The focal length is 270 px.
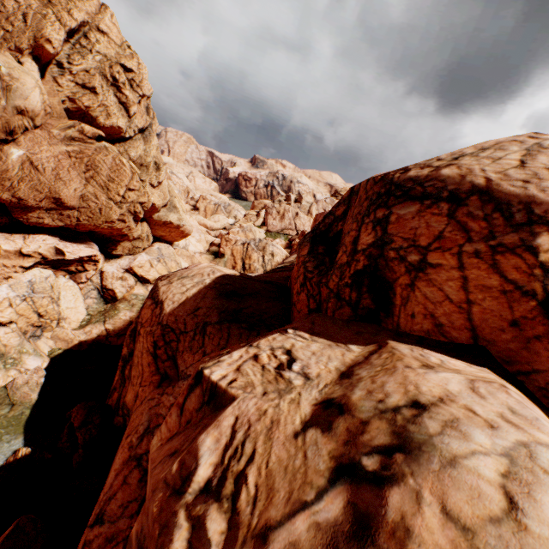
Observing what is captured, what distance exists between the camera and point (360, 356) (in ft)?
23.5

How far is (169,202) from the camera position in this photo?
36812 millimetres

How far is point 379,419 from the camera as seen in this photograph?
4562mm

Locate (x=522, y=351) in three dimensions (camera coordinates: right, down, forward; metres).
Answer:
(5.72, 1.77, 6.32)

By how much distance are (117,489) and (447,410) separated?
40.9 feet

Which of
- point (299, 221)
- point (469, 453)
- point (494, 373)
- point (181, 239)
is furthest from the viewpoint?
point (299, 221)

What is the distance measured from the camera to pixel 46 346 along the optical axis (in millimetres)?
26922

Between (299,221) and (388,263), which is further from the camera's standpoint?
(299,221)

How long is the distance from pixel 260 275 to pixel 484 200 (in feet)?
57.1

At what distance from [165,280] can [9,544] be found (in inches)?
530

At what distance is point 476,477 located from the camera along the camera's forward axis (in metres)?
3.38

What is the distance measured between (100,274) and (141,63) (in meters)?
24.2

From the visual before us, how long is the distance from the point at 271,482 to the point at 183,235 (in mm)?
39799

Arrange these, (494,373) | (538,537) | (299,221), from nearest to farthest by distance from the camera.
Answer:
1. (538,537)
2. (494,373)
3. (299,221)

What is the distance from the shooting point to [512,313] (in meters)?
6.43

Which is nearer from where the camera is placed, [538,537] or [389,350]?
[538,537]

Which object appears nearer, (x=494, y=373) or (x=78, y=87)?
(x=494, y=373)

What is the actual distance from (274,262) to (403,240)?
38.7 metres

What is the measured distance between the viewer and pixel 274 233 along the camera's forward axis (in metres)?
58.4

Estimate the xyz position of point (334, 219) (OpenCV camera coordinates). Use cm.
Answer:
(307, -281, 1394)

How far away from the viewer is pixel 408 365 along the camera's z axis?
19.0ft

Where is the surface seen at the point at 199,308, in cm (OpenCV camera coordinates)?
(-413, 186, 1509)

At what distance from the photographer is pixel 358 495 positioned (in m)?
3.56
